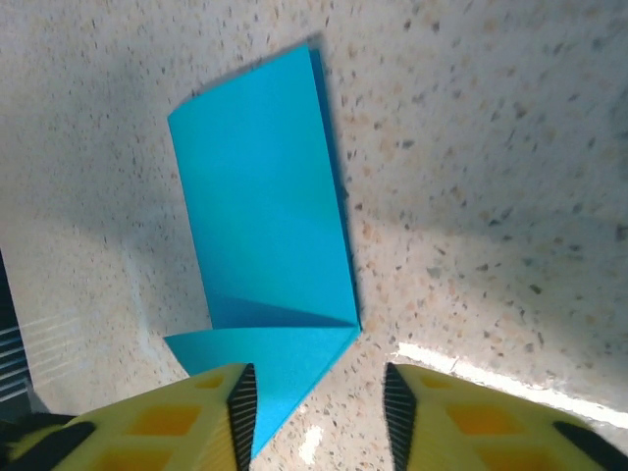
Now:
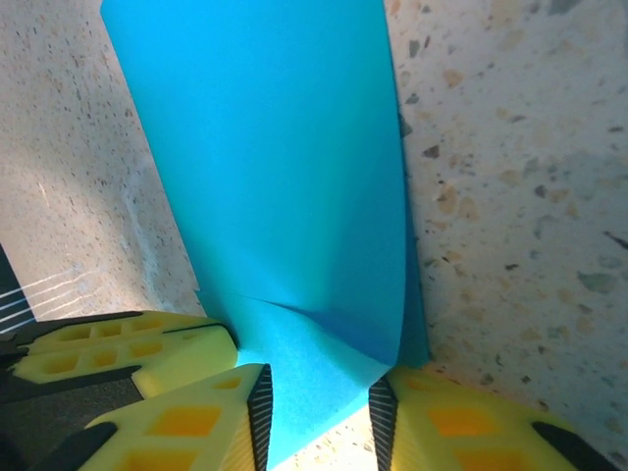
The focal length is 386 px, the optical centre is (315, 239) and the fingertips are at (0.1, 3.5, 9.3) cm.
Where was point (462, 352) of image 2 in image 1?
[379, 323]
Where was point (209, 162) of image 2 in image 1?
[230, 211]
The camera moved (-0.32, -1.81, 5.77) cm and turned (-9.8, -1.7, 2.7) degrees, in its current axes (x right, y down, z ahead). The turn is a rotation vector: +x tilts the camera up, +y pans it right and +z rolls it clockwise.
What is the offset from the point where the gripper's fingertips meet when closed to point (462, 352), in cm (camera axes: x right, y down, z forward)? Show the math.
Match in image 1: (379, 323)
Lens distortion: small
With the camera's turn undone = (379, 323) rotated by (9.8, 1.7, -2.7) degrees = (392, 253)
Parallax in y = 253 - 352 = -99 px
Pixels from centre = 253 - 239 = 14 px
Depth = (focal length * move down - pixels from centre * move ahead) / parallax = (386 * (-1.81) - 14 * 5.77) / (-99) = (-698.66 - 80.78) / (-99) = -779.44 / (-99) = 7.9 cm
Right of the camera = (x - centre x) * depth / focal length = (462 - 315) * 7.9 / 386 = 3.0 cm
Down from the camera = (y - centre y) * depth / focal length = (352 - 239) * 7.9 / 386 = 2.3 cm
Offset = (right, down, depth) - fingertips = (3.0, 2.3, 7.9) - (0.1, 3.5, 9.3) = (2.9, -1.2, -1.4) cm
Would the fingertips close on that exact spot? maybe
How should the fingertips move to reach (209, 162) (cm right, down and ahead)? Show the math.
Match in image 1: (230, 211)
Lens distortion: small
With the camera's turn undone = (230, 211) rotated by (9.8, 1.7, -2.7) degrees = (237, 147)
Parallax in x = 237 - 209 = 28 px
Pixels from centre = 237 - 315 = -78 px
Depth = (focal length * move right - pixels from centre * move ahead) / parallax = (386 * (-0.32) - (-78) * 5.77) / 28 = (-123.52 - (-450.06)) / 28 = 326.54 / 28 = 11.7 cm
Right of the camera = (x - centre x) * depth / focal length = (209 - 315) * 11.7 / 386 = -3.2 cm
Down from the camera = (y - centre y) * depth / focal length = (162 - 239) * 11.7 / 386 = -2.3 cm
Offset = (right, down, depth) - fingertips = (-3.2, -2.3, 11.7) - (0.1, 3.5, 9.3) = (-3.3, -5.8, 2.4) cm
Would the fingertips close on that exact spot? no
